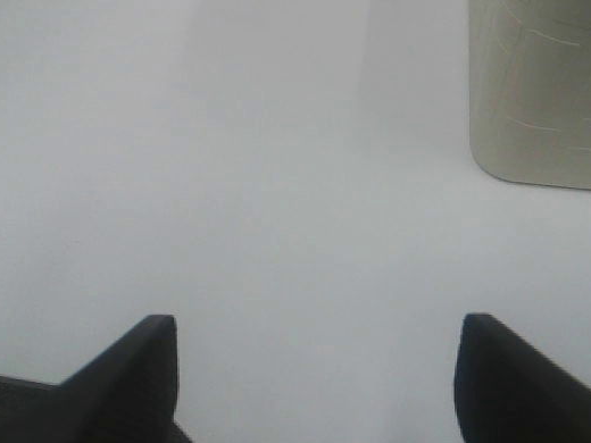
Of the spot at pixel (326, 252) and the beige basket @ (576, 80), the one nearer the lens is the beige basket @ (576, 80).
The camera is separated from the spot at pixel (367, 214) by 38 cm.
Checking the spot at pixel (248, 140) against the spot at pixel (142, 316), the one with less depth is the spot at pixel (142, 316).
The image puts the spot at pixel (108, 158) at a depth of 42 cm.
